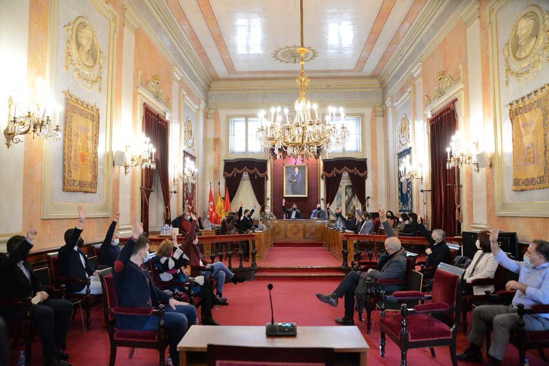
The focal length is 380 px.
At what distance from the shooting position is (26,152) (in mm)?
4934

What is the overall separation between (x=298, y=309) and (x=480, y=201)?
4.25m

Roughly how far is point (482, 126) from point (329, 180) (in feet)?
26.7

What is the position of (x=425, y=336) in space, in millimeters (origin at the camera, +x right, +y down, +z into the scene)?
(1360, 1376, 3426)

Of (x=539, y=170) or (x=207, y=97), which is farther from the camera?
(x=207, y=97)

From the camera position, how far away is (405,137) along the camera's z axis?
486 inches

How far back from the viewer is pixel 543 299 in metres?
3.42

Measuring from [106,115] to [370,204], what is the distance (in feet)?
34.8

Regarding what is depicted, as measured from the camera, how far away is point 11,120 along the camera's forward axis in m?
4.46

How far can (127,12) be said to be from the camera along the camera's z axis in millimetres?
7844

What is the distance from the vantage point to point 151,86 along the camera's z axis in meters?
9.24

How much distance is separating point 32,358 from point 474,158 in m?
7.80

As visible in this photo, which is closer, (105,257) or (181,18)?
(105,257)

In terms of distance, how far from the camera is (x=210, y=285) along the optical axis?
5.27m

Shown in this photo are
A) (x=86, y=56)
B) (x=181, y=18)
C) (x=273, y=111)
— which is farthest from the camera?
(x=181, y=18)

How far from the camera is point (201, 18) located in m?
10.2

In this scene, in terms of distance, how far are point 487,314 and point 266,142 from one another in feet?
19.8

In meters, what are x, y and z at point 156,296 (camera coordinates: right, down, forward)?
(-1.19, 1.14, 3.82)

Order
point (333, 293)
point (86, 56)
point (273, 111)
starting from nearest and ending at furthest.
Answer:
point (333, 293) < point (86, 56) < point (273, 111)

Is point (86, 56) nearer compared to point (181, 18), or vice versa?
point (86, 56)

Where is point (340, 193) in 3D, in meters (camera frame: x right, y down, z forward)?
(2.68, 0.42, 15.44)

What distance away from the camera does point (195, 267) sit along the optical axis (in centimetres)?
570

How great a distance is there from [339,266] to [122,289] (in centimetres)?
590
